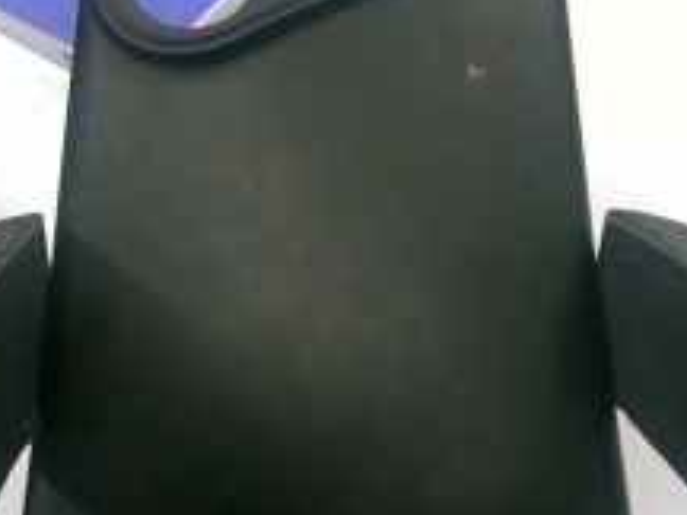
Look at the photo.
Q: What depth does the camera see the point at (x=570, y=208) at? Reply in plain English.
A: The distance between the lens and the point at (x=570, y=208) is 0.088 m.
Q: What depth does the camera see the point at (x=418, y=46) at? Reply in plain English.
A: The distance between the lens and the point at (x=418, y=46) is 0.090 m.
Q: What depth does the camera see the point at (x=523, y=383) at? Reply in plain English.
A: The distance between the lens and the point at (x=523, y=383) is 0.080 m.
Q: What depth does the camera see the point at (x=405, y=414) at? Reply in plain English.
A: The distance between the lens and the point at (x=405, y=414) is 0.077 m.
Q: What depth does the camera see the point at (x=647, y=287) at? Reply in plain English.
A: The distance between the lens and the point at (x=647, y=287) is 0.084 m.
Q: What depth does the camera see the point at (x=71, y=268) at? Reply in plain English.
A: The distance between the lens and the point at (x=71, y=268) is 0.078 m.
